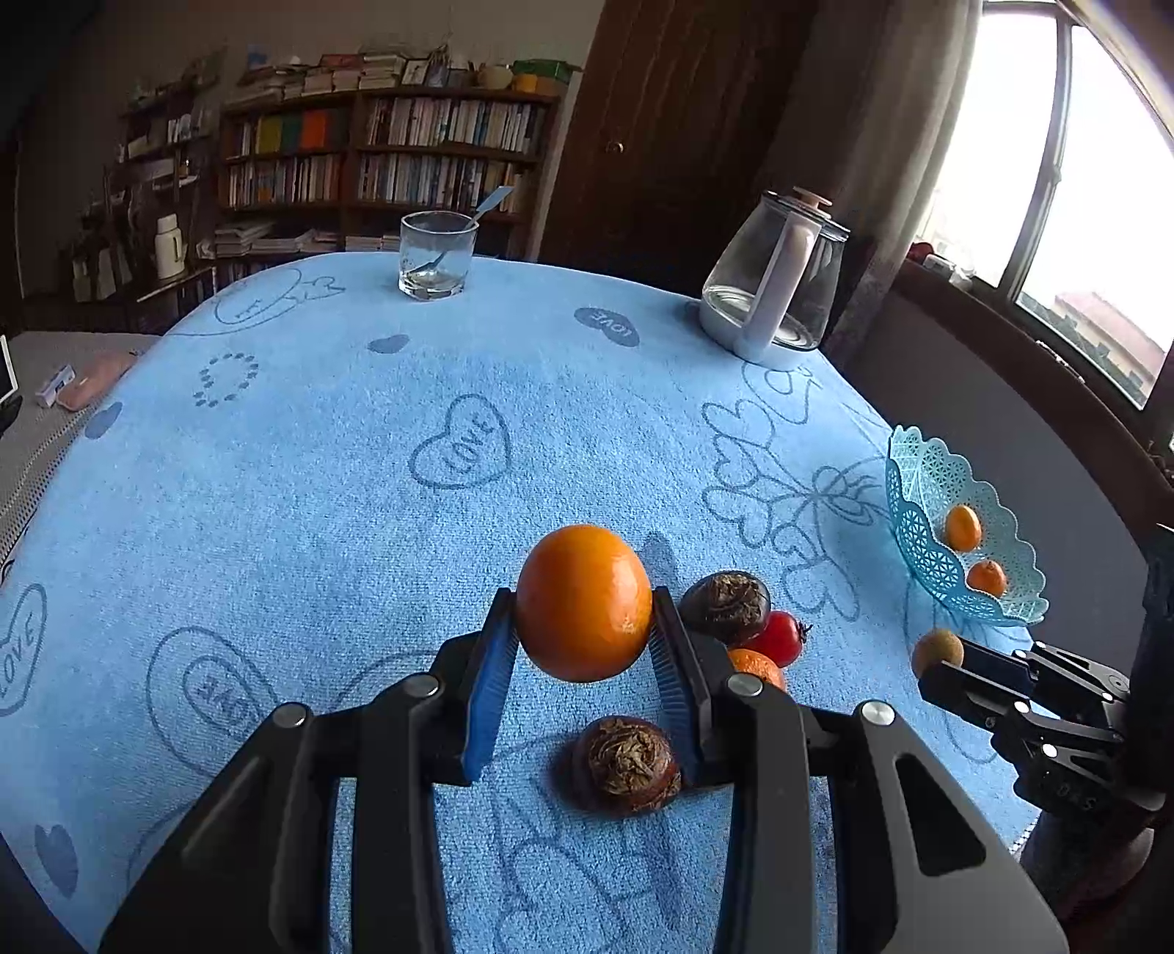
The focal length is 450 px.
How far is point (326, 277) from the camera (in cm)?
37.9
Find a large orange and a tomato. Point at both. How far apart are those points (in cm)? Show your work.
Large orange: pixel (585, 594), depth ≈ 10.1 cm
Tomato: pixel (780, 641), depth ≈ 18.7 cm
Offset in the image plane ≈ 10.3 cm
Depth offset = 18.7 - 10.1 = 8.6 cm
Straight-line distance = √(offset in the image plane² + depth offset²) = √(10.3² + 8.6²) = 13.4 cm
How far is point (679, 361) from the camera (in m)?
0.405
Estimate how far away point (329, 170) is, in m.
1.376
